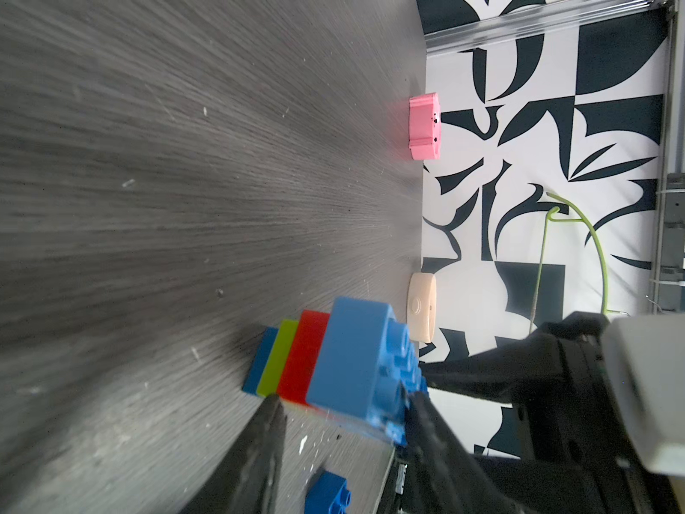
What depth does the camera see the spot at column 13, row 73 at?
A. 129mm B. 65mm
B.
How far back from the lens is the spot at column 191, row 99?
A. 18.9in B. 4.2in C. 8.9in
B.
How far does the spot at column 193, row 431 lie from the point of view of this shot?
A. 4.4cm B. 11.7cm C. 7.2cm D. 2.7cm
B.
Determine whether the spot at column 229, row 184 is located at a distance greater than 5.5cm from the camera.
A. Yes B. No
A.
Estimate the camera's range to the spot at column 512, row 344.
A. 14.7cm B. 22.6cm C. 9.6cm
A.
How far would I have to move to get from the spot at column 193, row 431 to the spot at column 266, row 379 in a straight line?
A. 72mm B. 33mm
B.
